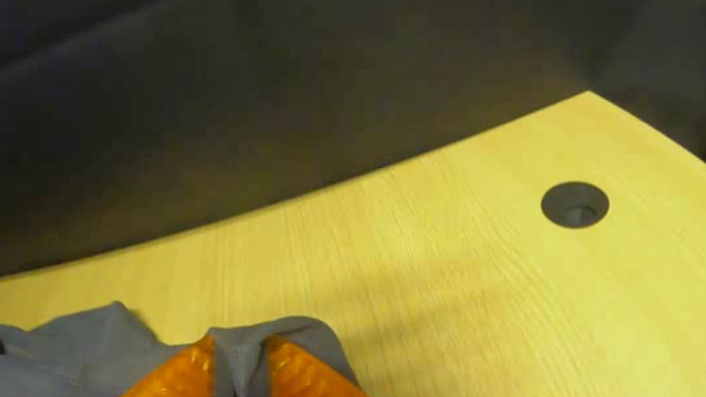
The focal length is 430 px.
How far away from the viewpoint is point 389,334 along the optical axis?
0.255 metres

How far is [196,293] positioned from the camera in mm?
321

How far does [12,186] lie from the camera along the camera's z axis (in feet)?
0.869

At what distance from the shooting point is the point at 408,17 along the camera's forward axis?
10.61 inches

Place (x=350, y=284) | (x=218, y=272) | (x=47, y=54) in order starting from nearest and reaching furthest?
(x=47, y=54)
(x=350, y=284)
(x=218, y=272)

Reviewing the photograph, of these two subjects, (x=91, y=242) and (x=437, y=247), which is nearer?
(x=437, y=247)

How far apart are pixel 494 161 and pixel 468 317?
0.565ft

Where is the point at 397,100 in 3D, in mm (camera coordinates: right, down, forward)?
(38, -86, 326)

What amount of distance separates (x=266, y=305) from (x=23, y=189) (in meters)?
0.230

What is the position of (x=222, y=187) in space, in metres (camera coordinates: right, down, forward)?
(-0.109, -0.010, 0.342)

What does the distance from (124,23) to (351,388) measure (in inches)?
9.54

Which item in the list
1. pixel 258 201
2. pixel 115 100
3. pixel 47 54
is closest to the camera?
pixel 47 54

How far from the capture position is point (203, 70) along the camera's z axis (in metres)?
0.248

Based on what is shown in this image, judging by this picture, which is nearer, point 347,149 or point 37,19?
point 37,19

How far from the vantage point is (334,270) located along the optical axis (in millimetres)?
313

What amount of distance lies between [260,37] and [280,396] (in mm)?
230

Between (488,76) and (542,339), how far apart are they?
23.8 centimetres

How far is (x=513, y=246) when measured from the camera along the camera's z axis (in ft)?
0.935

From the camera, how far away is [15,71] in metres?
0.193

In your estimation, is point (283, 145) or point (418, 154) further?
point (418, 154)

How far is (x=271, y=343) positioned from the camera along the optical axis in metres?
0.138

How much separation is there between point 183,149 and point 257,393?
0.783 feet

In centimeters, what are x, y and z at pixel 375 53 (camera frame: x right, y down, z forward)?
(2.0, -11.4, 28.4)
